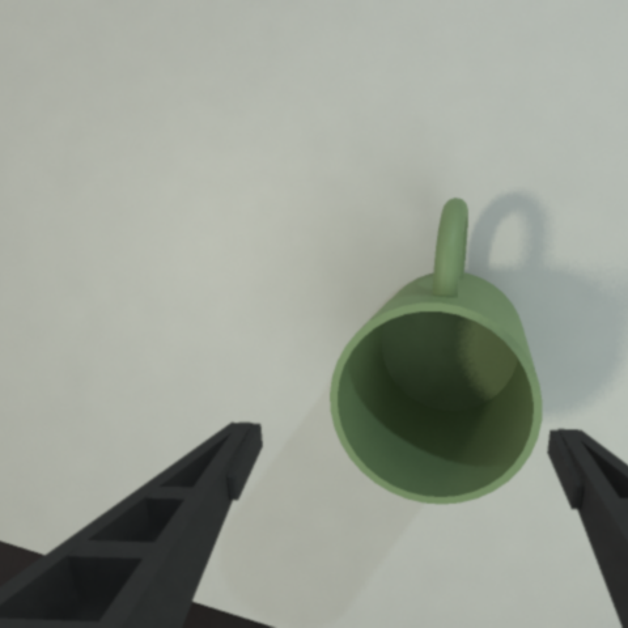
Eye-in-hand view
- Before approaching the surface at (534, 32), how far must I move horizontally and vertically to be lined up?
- The offset is 5.8 cm right and 10.3 cm up.
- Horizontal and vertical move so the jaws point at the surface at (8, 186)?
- Translate 23.4 cm left and 2.8 cm up.
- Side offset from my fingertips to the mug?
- 1.9 cm right, more or less.
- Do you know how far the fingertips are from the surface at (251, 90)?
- Estimated at 22.9 cm.
